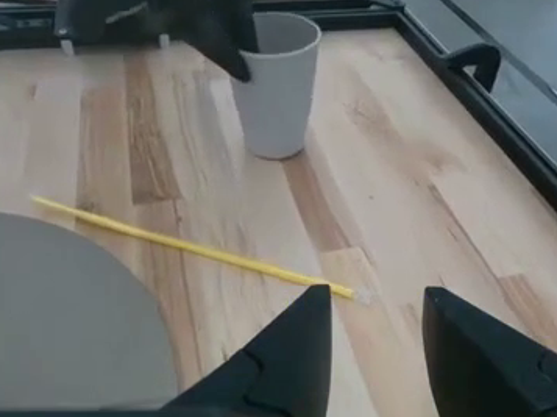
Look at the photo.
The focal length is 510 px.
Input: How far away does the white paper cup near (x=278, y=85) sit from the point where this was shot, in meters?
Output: 0.407 meters
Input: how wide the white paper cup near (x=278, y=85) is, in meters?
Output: 0.056 meters
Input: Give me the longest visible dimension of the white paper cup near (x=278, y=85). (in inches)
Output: 5.0 inches
